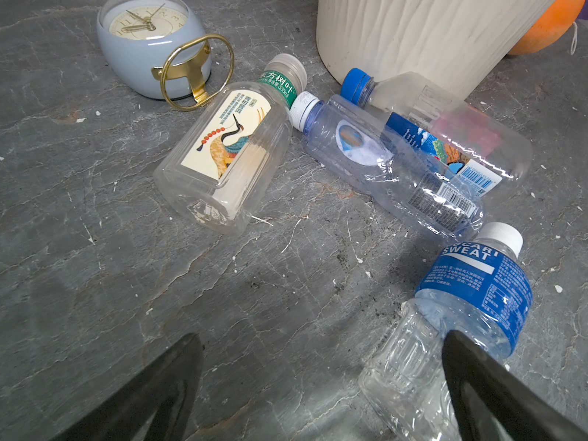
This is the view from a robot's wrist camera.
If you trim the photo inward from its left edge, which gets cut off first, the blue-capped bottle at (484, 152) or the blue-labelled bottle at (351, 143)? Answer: The blue-labelled bottle.
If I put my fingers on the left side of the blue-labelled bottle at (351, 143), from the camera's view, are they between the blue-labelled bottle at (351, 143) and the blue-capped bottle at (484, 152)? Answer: No.
